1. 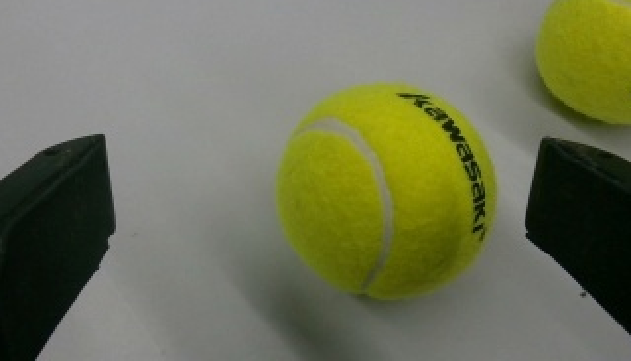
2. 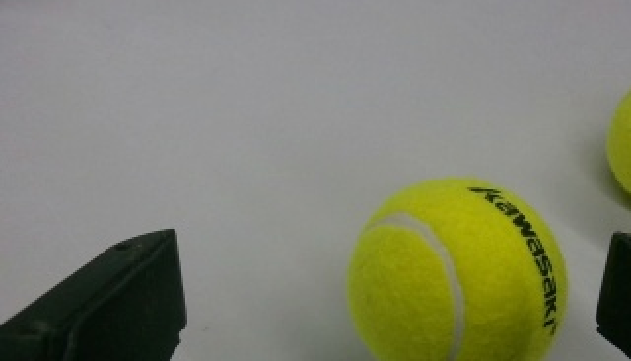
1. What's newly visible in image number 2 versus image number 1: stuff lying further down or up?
Up
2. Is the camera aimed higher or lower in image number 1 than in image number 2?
Lower
